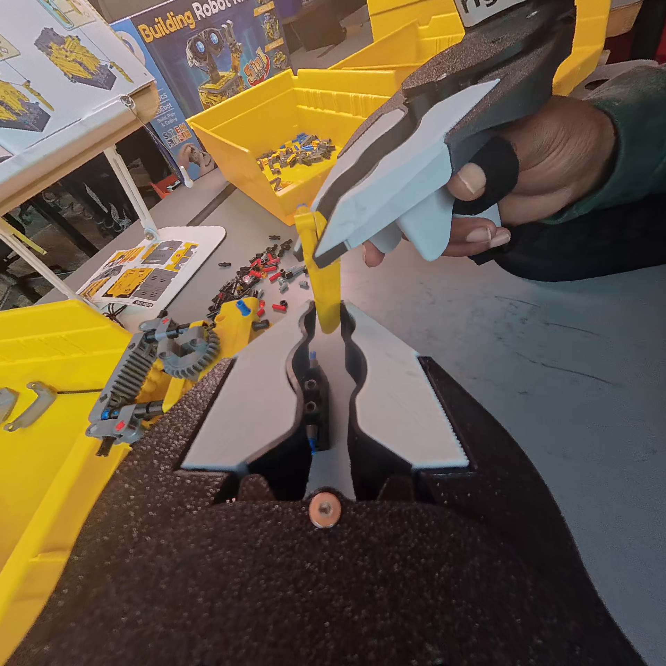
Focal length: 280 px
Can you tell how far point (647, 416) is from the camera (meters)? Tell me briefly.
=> Looks like 0.163m.
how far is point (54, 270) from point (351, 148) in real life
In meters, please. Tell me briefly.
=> Looks like 2.780m.
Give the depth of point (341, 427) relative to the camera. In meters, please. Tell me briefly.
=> Close to 0.204m.
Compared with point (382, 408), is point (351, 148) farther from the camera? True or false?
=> true
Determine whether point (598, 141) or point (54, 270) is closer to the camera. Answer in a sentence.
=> Point (598, 141) is in front.
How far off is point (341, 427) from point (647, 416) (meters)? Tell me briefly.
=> Close to 0.182m.
